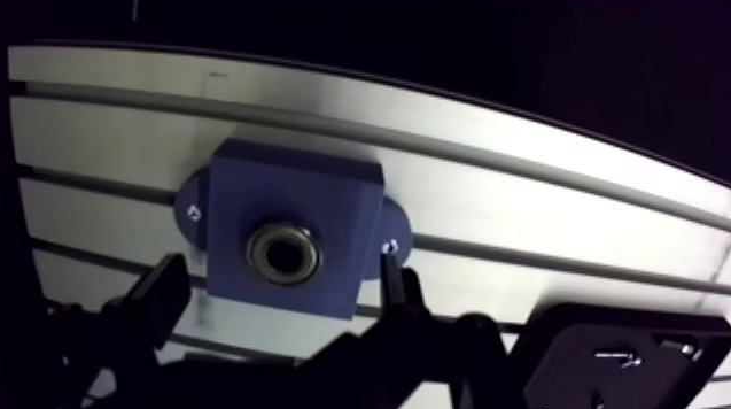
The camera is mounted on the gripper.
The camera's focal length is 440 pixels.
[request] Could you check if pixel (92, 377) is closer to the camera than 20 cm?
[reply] Yep
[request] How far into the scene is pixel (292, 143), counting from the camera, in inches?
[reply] Maybe 8 in.
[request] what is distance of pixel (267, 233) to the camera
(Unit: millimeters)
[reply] The depth is 184 mm.
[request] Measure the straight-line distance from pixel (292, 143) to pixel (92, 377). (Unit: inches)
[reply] I get 5 in.
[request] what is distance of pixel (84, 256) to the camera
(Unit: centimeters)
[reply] 23 cm, roughly.
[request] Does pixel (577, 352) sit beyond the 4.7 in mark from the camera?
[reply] Yep
